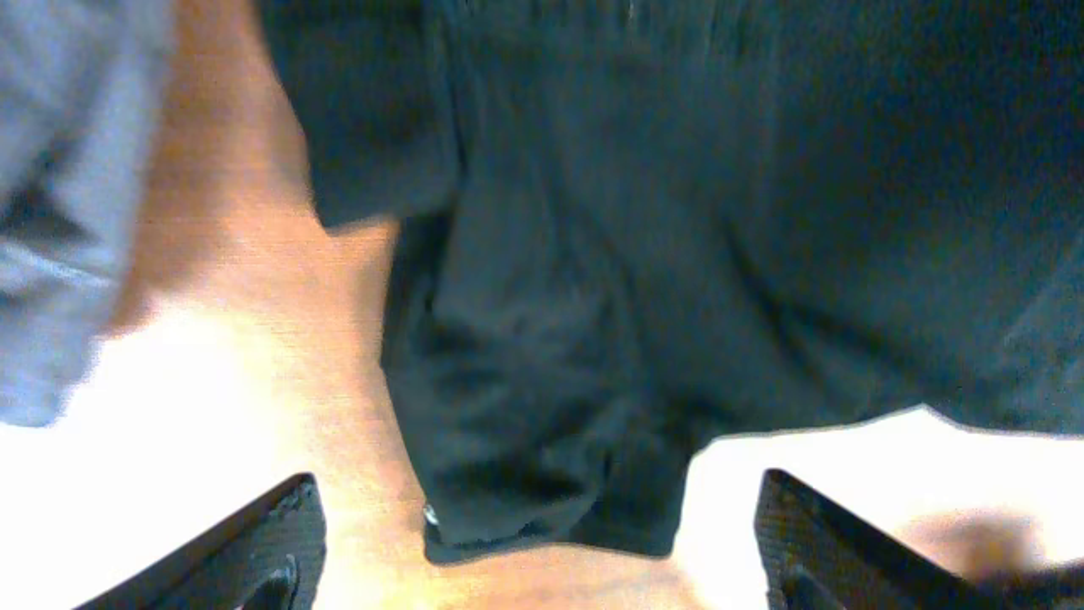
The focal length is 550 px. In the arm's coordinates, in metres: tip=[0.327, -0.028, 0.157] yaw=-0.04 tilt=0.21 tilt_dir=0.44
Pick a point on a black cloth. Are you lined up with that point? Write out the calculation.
Black cloth: at (732, 195)
Going straight down, the gripper lands at: (471, 253)
Error right in the picture ≈ 0.129 m
Error up in the picture ≈ 0.022 m
Picture right, in the arm's axes = (cos(yaw), sin(yaw)) = (cos(-0.04), sin(-0.04)) = (0.999, -0.040)
Picture up, in the arm's axes = (-sin(yaw), cos(yaw)) = (0.040, 0.999)
Move = error right × picture right + error up × picture up = 0.129 × (0.999, -0.040) + 0.022 × (0.040, 0.999) = (0.130, 0.017) m
Target = tip + move = (0.327, -0.028) + (0.130, 0.017) = (0.457, -0.011) m
Distance to move = √(0.130² + 0.017²) = 0.131 m
Lined up (within 0.02 m)? 0.131 ≥ 0.02, so no
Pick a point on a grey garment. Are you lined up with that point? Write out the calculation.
Grey garment: at (85, 48)
Going straight down, the gripper lands at: (471, 253)
Error right in the picture ≈ -0.121 m
Error up in the picture ≈ 0.078 m
Picture right, in the arm's axes = (cos(yaw), sin(yaw)) = (cos(-0.04), sin(-0.04)) = (0.999, -0.040)
Picture up, in the arm's axes = (-sin(yaw), cos(yaw)) = (0.040, 0.999)
Move = error right × picture right + error up × picture up = -0.121 × (0.999, -0.040) + 0.078 × (0.040, 0.999) = (-0.118, 0.083) m
Target = tip + move = (0.327, -0.028) + (-0.118, 0.083) = (0.209, 0.055) m
Distance to move = √((-0.118)² + 0.083²) = 0.144 m
Lined up (within 0.02 m)? 0.144 ≥ 0.02, so no
